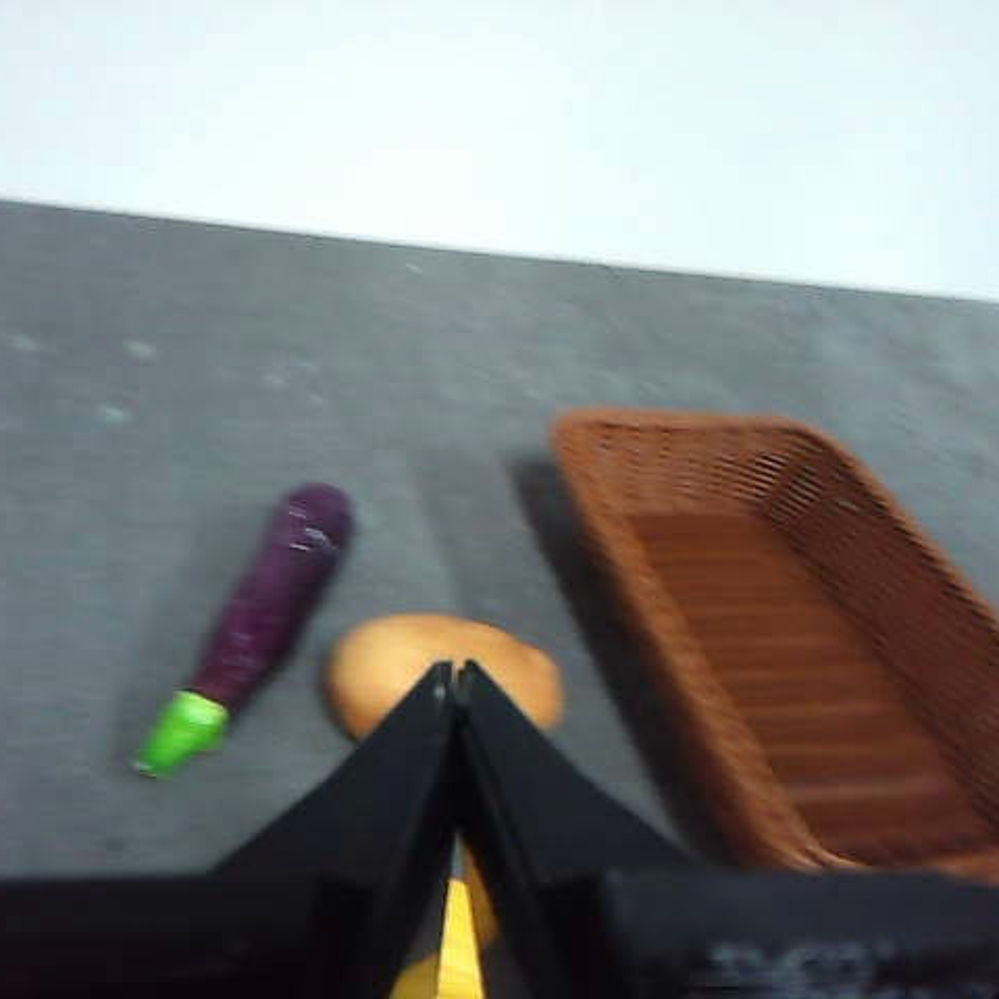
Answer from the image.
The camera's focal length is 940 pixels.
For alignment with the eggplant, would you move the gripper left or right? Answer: left
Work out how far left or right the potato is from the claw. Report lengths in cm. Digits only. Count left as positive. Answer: 2.7
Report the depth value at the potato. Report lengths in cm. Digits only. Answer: 36.3
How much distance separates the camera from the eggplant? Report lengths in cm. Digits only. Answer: 38.7
